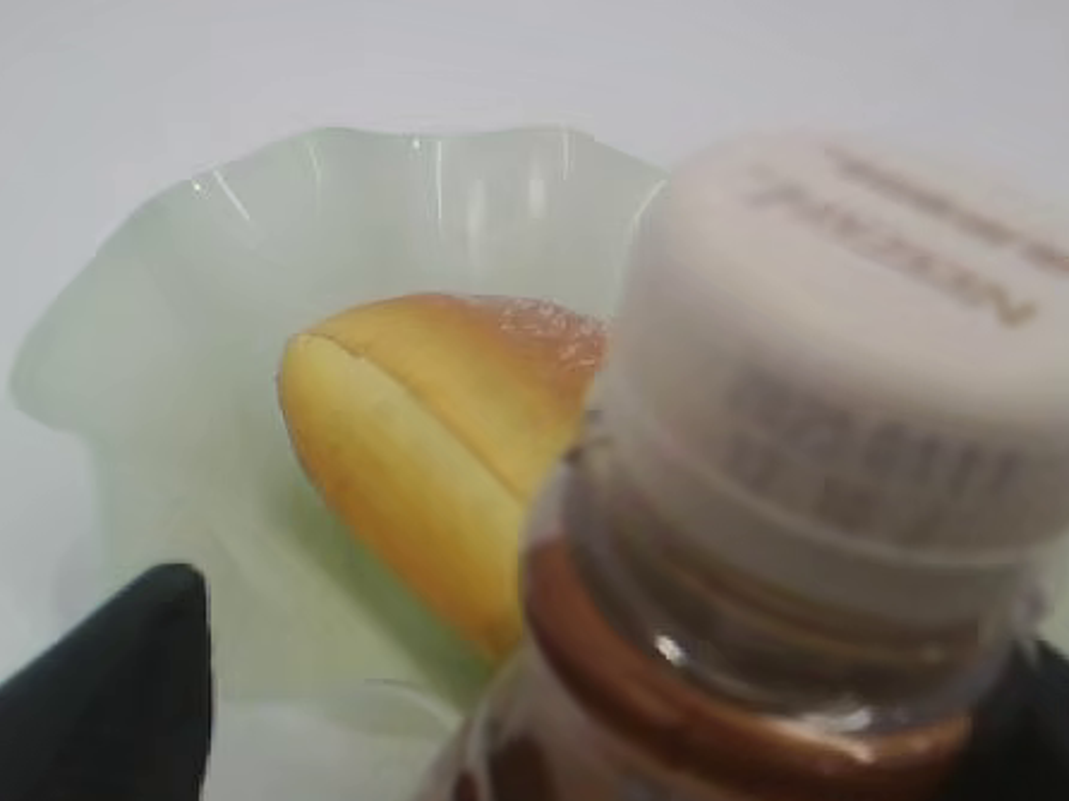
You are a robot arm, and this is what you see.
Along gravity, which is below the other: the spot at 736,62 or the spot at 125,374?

It's the spot at 736,62.

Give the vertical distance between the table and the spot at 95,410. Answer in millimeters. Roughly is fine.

Its height is 54 millimeters.

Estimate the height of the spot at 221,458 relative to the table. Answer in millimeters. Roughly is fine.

Its height is 31 millimeters.

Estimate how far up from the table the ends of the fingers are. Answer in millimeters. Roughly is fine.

The drop is 112 millimeters.

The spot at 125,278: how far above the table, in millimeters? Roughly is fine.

Its height is 57 millimeters.

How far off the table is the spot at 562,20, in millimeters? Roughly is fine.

It's 0 millimeters up.

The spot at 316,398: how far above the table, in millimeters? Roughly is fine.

Its height is 45 millimeters.

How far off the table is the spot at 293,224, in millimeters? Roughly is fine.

Its height is 47 millimeters.

